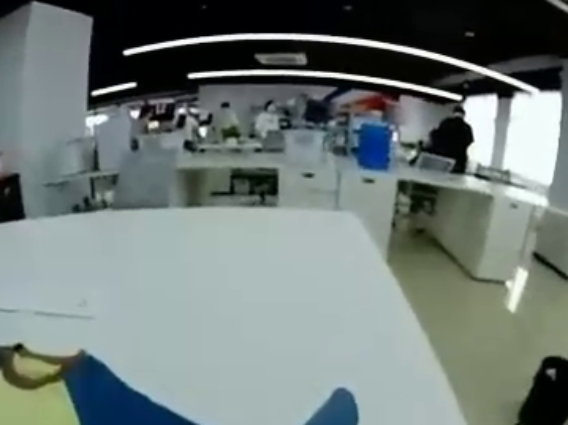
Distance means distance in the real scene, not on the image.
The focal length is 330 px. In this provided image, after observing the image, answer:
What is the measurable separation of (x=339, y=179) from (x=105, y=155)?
5.593ft

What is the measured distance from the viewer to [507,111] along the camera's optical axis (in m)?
4.794

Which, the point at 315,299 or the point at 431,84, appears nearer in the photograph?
the point at 315,299

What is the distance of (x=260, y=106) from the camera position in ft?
21.625

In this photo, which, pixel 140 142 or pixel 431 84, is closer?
pixel 140 142

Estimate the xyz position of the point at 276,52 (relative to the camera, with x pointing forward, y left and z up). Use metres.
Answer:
(5.928, 0.170, 3.106)

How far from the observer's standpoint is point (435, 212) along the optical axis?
10.730ft

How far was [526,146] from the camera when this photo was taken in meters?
4.333

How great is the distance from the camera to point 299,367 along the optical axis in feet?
1.053

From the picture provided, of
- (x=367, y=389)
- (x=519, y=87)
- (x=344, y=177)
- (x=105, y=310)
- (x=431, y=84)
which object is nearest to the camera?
(x=367, y=389)

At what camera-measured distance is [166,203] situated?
1.797 meters

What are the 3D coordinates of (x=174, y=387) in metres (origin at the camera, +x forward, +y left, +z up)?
(0.282, 0.110, -0.165)

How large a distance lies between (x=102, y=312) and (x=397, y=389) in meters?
0.403

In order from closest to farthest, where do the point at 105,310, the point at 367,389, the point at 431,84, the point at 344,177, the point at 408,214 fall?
the point at 367,389 < the point at 105,310 < the point at 344,177 < the point at 408,214 < the point at 431,84

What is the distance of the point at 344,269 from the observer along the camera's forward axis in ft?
1.881

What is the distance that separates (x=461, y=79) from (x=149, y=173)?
20.815ft

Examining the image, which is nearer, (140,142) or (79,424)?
(79,424)

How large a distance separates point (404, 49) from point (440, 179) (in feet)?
10.765

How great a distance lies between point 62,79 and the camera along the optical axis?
8.344 feet

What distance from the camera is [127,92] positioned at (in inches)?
234.53

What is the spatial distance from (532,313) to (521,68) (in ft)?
14.549

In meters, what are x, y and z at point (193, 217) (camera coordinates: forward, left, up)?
(0.907, 0.247, -0.006)

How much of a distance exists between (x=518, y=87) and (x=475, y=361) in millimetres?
5355
